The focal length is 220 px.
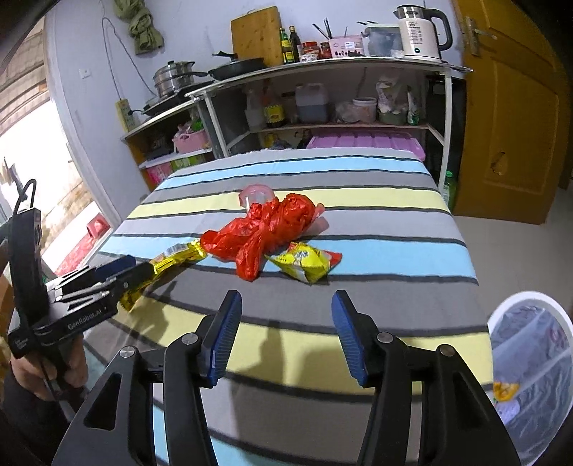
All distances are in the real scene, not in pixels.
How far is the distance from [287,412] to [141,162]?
157.8 cm

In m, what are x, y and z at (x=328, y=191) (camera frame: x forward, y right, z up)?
(0.296, 0.061, 0.069)

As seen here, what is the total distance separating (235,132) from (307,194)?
0.964 meters

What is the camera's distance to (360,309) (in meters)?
0.164

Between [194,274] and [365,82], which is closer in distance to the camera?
[194,274]

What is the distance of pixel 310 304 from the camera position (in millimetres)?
179

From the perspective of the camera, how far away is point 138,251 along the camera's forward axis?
0.294m

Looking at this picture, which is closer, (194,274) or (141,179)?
(194,274)

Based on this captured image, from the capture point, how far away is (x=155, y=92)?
1130 mm

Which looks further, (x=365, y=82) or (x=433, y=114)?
(x=365, y=82)

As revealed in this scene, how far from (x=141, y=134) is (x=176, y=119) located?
11.41 inches

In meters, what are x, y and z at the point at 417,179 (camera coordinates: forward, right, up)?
(0.280, 0.201, 0.094)

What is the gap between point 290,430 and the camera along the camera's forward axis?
0.347ft

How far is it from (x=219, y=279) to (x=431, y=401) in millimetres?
210

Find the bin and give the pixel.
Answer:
(530, 362)

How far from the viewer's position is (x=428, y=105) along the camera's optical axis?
787 mm

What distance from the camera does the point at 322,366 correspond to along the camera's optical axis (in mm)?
138

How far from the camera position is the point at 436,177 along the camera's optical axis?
35.25 inches
